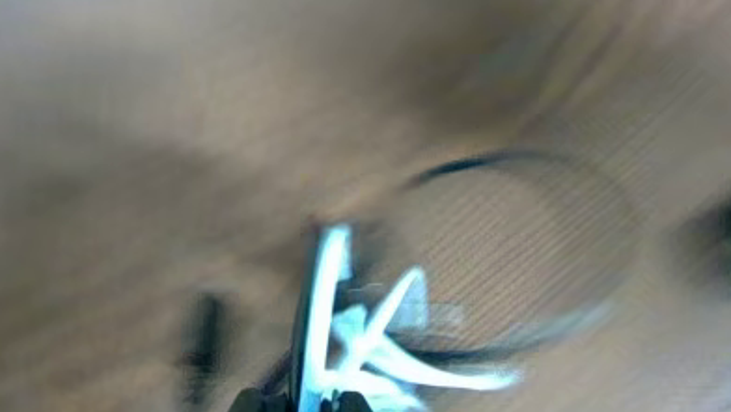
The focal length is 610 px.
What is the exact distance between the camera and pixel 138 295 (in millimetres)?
251

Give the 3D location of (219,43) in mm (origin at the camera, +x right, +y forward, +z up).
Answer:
(-78, 316, 86)

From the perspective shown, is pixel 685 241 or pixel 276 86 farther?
pixel 685 241

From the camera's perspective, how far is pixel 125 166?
0.272m

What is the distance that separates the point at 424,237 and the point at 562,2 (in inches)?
8.10

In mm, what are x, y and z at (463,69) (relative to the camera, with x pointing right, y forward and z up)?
(55, 359, 79)

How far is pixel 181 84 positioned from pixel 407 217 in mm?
132

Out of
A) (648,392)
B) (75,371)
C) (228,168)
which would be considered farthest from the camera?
(648,392)

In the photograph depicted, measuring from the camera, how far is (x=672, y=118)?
0.394 meters

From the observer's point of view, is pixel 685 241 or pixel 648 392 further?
pixel 685 241

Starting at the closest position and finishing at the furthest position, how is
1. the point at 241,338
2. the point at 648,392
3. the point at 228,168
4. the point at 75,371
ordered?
the point at 75,371 < the point at 241,338 < the point at 228,168 < the point at 648,392

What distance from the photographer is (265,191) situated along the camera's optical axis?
28.9cm

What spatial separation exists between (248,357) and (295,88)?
0.142 m

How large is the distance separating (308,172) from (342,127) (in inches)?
1.32

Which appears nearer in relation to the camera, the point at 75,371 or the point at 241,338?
the point at 75,371

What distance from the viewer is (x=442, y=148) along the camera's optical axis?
1.088 ft

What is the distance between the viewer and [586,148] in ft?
1.190

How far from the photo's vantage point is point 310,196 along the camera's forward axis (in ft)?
0.969

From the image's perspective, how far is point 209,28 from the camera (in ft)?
1.043

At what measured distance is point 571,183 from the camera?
34.8 centimetres

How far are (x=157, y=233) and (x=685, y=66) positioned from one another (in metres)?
0.354

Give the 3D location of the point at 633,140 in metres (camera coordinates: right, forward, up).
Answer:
(0.157, 0.376, 0.039)

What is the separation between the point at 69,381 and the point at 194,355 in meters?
0.050
